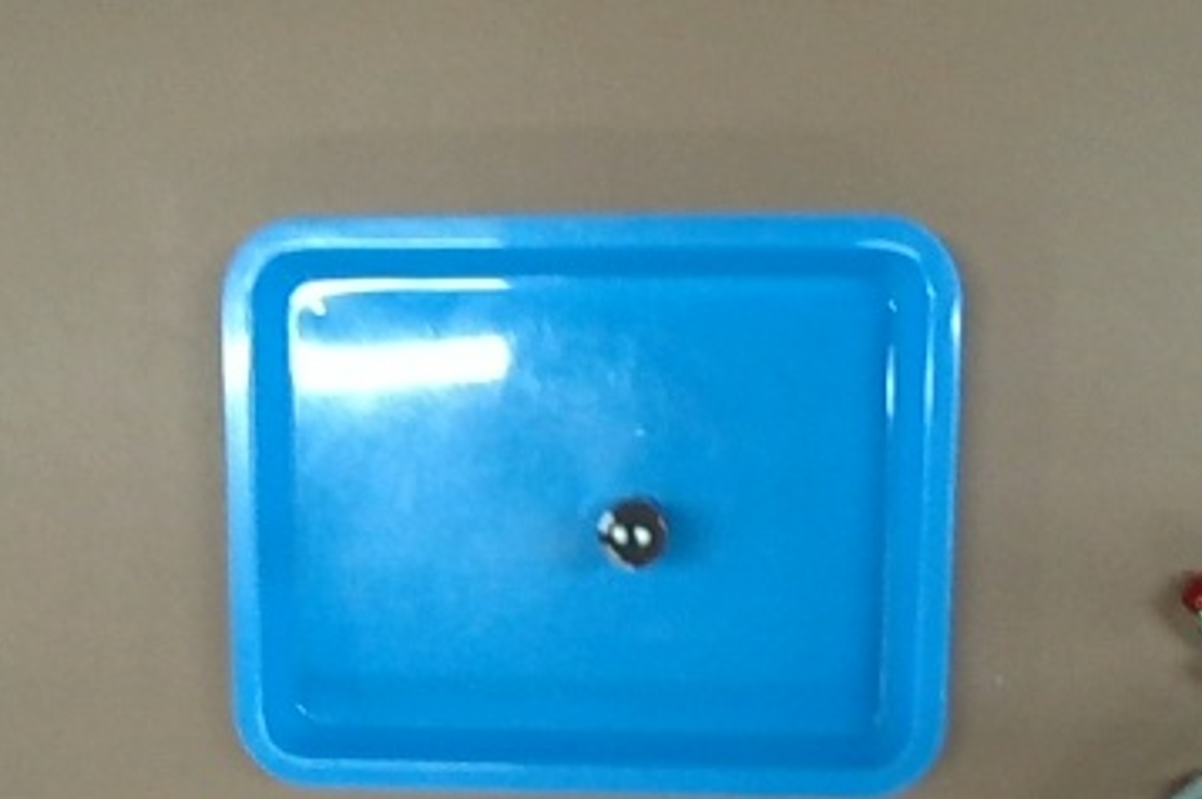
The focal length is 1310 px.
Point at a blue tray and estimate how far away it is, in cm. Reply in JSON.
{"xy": [589, 491], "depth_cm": 62.5}
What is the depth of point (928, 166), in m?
0.60
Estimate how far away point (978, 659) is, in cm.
62.7
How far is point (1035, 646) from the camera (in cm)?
62.5
